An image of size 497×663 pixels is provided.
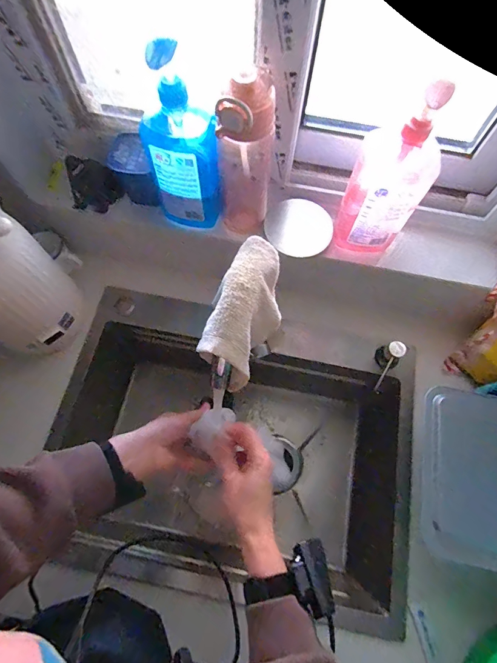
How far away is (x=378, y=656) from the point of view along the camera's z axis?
1.764 ft

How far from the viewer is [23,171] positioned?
0.604m

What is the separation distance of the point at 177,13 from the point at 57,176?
1.142 ft

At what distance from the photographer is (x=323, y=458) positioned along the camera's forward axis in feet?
2.667

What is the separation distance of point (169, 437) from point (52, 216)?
449 mm

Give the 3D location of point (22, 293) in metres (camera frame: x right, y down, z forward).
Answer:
(-0.380, -0.064, 0.622)

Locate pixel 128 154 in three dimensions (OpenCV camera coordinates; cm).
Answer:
(-18.4, -27.1, 56.7)

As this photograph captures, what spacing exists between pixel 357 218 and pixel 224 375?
31.4cm

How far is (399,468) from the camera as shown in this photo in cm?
63.8

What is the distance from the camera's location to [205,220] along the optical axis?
61.9 centimetres

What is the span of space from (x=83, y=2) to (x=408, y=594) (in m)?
1.007

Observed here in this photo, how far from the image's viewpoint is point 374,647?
54.1 cm

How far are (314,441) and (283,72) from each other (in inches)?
26.93

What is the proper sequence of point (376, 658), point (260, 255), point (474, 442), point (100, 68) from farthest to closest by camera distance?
point (474, 442) → point (100, 68) → point (376, 658) → point (260, 255)

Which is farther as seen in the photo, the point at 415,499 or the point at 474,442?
the point at 474,442

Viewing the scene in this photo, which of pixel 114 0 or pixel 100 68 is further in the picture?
pixel 100 68

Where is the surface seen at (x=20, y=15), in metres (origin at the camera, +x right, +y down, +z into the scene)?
(-0.284, -0.395, 0.462)

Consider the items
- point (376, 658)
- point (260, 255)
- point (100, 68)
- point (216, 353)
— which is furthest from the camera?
point (100, 68)

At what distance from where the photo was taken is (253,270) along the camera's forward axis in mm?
379

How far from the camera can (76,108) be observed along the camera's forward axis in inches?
22.56

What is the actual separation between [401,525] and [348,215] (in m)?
0.495

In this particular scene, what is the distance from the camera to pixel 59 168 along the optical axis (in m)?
0.617

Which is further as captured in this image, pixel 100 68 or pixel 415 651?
pixel 100 68
